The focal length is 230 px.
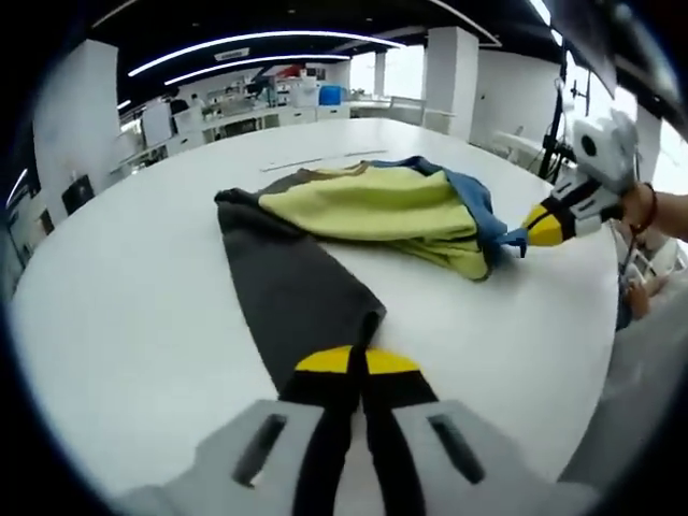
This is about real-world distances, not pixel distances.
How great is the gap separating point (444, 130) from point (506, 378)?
14.059ft

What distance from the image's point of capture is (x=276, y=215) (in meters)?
0.222

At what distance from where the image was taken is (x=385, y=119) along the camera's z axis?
1.005 meters

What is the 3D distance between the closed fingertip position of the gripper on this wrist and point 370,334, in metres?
0.022

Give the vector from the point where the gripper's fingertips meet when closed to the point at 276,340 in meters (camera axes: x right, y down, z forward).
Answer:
(-0.051, 0.009, 0.018)

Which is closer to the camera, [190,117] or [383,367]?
[383,367]

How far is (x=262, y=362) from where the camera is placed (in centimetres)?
13.2

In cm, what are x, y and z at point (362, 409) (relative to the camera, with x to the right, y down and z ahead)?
(0.5, 9.1, 11.1)

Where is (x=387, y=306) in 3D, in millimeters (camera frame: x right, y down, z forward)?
(26, 41, 172)

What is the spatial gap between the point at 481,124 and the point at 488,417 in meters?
5.469

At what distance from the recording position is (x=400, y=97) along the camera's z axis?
7.480 feet

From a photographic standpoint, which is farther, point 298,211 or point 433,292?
point 298,211

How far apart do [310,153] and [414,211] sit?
35.9 centimetres

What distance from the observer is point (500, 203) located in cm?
32.6

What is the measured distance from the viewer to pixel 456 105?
3.228 meters

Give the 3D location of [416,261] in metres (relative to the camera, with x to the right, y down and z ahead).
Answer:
(0.060, 0.007, 0.211)

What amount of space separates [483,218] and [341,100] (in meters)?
2.715

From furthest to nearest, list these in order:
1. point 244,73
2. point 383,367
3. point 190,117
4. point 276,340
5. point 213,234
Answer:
point 244,73 → point 190,117 → point 213,234 → point 276,340 → point 383,367

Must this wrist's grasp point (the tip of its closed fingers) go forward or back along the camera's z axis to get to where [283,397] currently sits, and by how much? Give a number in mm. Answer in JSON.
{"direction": "back", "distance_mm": 56}

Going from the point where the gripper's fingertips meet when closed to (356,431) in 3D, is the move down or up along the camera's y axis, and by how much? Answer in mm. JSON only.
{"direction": "down", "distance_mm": 51}

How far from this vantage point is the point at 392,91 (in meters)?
4.804

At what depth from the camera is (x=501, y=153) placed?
237.8cm

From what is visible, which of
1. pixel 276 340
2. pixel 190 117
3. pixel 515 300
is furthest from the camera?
pixel 190 117

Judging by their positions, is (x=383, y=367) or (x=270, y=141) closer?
(x=383, y=367)

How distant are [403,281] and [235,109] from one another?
4269 mm

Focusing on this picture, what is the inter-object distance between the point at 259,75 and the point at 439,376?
6885 millimetres

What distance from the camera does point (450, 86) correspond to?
119.53 inches
